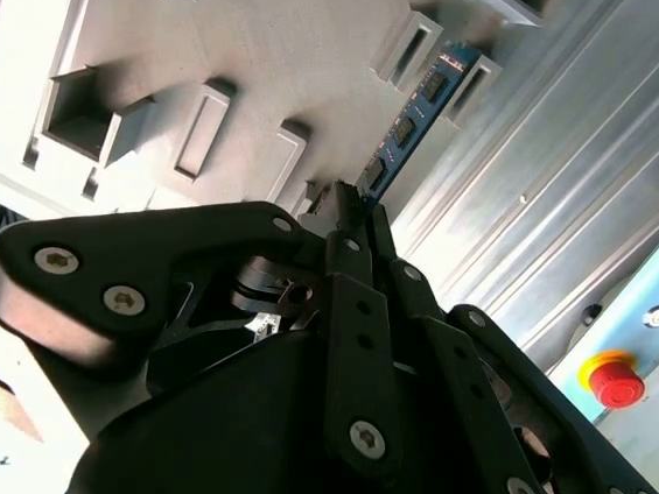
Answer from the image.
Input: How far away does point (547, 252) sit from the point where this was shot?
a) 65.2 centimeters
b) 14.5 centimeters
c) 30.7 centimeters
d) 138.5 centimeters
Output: c
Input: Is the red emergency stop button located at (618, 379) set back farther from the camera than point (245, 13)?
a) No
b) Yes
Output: b
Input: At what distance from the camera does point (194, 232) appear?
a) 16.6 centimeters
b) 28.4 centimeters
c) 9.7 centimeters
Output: c
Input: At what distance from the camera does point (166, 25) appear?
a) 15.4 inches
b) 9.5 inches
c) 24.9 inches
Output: b
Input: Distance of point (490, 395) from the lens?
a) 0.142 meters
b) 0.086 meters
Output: b
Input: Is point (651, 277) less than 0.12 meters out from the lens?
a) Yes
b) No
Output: b
